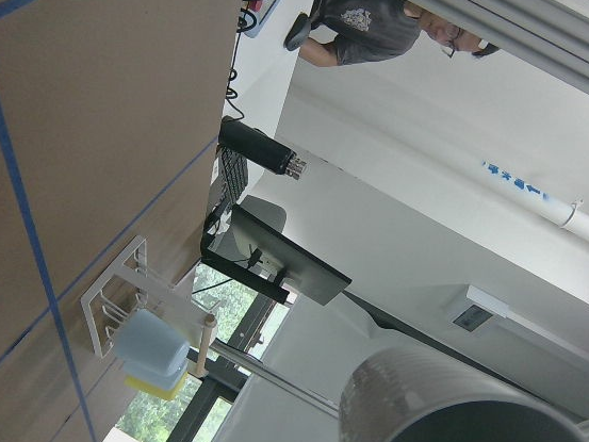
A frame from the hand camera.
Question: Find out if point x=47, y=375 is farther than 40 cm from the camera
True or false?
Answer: true

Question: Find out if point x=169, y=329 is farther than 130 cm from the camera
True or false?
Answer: false

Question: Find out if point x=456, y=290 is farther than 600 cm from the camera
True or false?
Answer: false

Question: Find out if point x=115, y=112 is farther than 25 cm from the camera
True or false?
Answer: true

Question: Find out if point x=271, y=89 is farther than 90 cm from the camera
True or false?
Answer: true

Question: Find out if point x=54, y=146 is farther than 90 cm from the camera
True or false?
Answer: false

